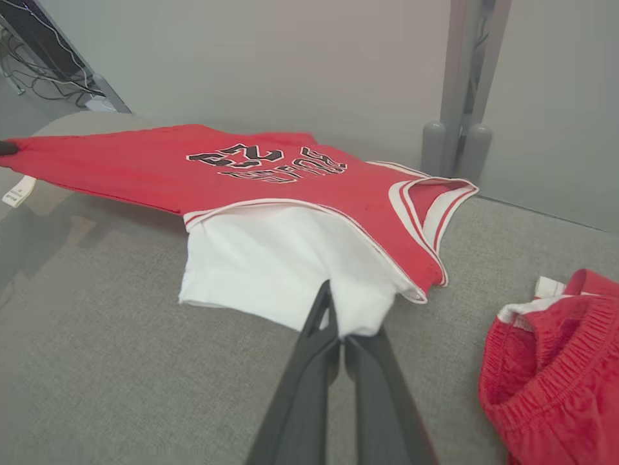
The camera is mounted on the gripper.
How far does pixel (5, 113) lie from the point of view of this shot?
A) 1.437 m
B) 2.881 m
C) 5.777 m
A) 1.437 m

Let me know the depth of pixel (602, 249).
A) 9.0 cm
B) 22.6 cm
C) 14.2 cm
B) 22.6 cm

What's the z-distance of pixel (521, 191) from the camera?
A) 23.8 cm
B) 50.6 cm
B) 50.6 cm

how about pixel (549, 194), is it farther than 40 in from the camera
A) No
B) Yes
A) No

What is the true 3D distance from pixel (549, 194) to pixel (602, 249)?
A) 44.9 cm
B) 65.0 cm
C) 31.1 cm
C) 31.1 cm

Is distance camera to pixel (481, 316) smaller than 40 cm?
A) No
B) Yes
B) Yes

